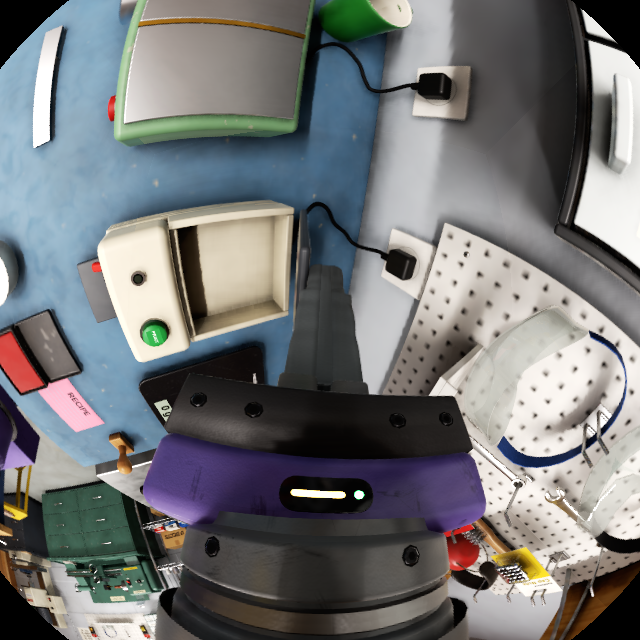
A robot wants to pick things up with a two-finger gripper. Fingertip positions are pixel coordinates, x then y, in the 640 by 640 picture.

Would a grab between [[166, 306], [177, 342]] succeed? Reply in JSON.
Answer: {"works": false, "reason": "slips"}

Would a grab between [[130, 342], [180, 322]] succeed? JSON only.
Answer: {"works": true}

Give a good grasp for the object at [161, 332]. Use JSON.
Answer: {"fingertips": [[132, 332], [176, 329]]}

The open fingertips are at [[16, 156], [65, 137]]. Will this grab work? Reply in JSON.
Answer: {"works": false, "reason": "off_balance"}

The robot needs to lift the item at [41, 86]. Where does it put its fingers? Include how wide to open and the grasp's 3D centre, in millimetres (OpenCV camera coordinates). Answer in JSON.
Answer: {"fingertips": [[29, 91], [63, 76]], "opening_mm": 45, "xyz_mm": [-276, -238, 35]}

